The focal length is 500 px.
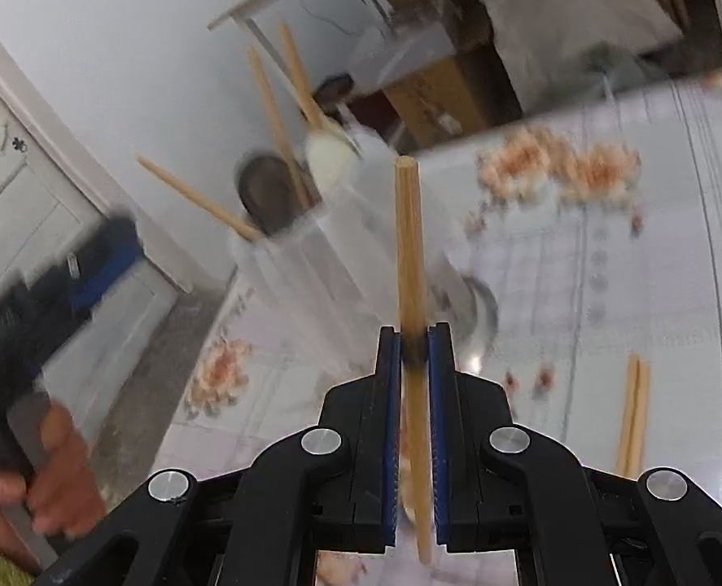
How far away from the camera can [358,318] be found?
279 millimetres

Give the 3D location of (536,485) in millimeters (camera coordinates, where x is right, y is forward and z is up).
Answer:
(25, 69, -30)

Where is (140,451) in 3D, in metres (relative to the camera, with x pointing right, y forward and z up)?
(-0.697, 1.415, -0.511)

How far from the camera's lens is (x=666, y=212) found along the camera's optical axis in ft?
1.01

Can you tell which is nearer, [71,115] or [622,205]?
[622,205]

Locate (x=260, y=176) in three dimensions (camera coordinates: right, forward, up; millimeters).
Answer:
(-65, 308, 73)

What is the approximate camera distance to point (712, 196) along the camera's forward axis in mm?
289

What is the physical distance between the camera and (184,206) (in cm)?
163.0

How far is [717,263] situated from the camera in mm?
262

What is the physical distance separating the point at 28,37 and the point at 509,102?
60.81 inches

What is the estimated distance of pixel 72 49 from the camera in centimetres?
127.3

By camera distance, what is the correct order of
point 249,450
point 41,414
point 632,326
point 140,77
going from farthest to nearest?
point 140,77, point 249,450, point 632,326, point 41,414

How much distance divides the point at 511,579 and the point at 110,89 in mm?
1676

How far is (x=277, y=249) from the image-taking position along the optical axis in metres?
0.26

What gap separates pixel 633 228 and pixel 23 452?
40.8 cm

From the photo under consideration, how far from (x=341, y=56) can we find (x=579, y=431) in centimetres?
217.2

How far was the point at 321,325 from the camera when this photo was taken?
11.28 inches

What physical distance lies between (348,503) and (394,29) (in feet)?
4.58

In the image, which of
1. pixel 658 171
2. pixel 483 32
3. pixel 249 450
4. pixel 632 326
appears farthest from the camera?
pixel 483 32

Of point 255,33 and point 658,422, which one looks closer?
point 658,422

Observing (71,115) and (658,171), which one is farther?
(71,115)

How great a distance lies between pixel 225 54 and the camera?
1694mm

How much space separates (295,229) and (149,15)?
167.4 cm
